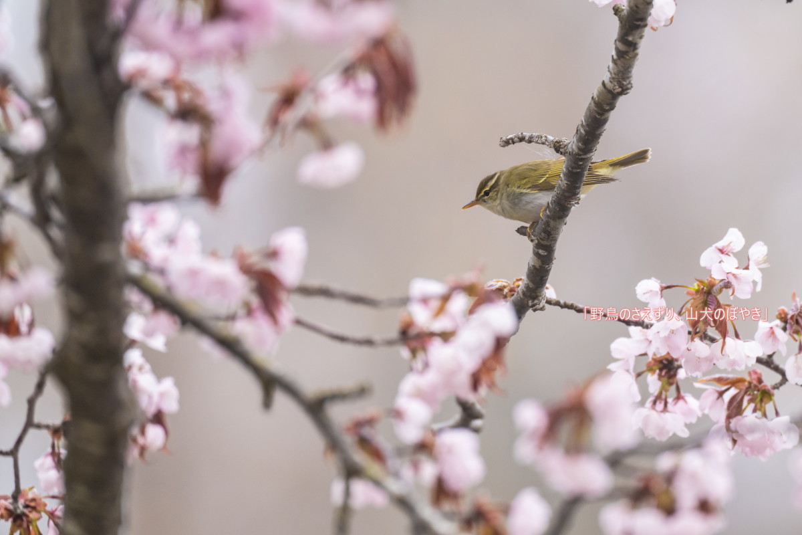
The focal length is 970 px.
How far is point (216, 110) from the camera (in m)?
0.558
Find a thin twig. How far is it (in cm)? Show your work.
Position in the image: (349, 338)
Edges: (295, 324), (402, 343)
Size in the image = √((402 - 295)² + (343 - 324)²) = 109 px
Real size ≈ 6.9 cm
Depth = focal length · real size / size in the image = 970 · 6.9 / 109 = 61.4 cm
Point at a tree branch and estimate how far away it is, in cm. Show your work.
Position in the image: (348, 296)
Edges: (293, 289), (406, 304)
Size in the image = √((406 - 293)² + (304 - 289)²) = 114 px
Real size ≈ 7.0 cm
Depth = focal length · real size / size in the image = 970 · 7.0 / 114 = 59.6 cm
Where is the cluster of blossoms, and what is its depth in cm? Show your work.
Position in the image: (213, 277)
Edges: (127, 253), (287, 298)
Size in the image = √((287 - 127)² + (298 - 253)²) = 166 px
Real size ≈ 10.5 cm
Depth = focal length · real size / size in the image = 970 · 10.5 / 166 = 61.4 cm
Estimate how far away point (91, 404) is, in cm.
59.8
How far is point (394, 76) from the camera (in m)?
0.568
